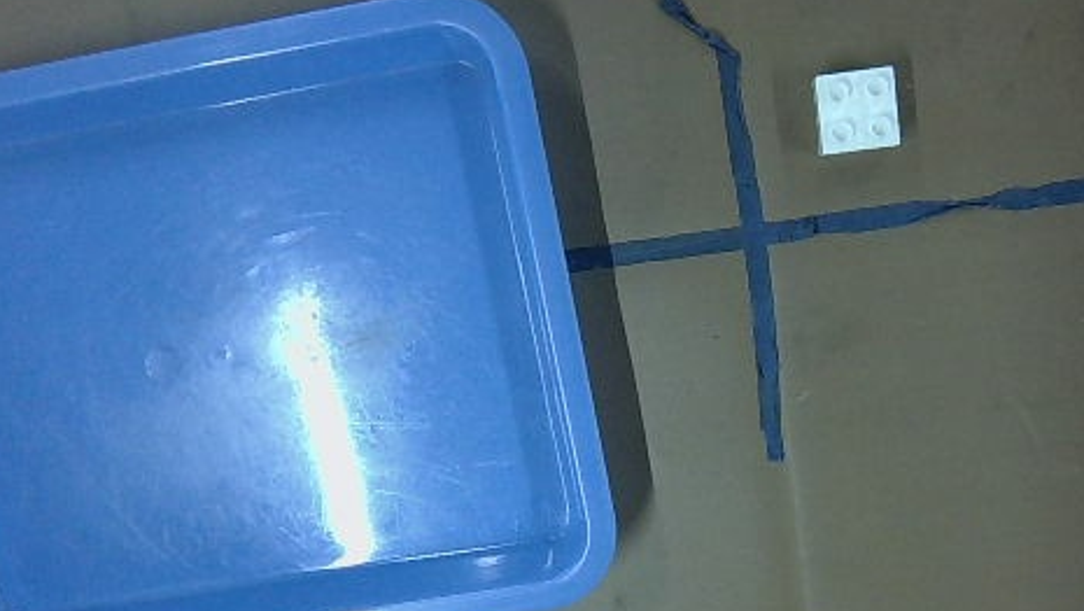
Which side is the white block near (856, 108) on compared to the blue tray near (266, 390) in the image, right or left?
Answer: right
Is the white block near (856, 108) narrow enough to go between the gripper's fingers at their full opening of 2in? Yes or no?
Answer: yes
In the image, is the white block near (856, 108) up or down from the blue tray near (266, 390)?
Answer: up
